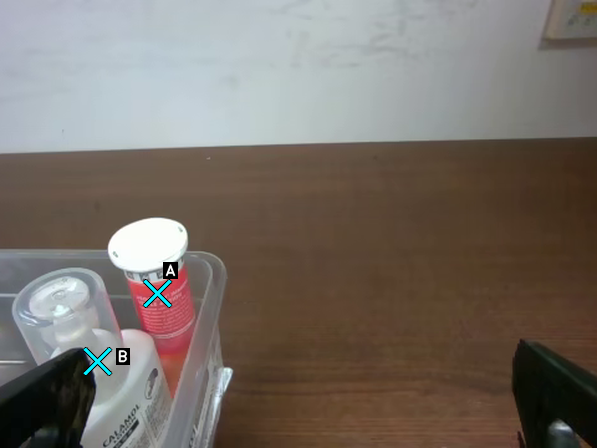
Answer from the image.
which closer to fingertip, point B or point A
point B
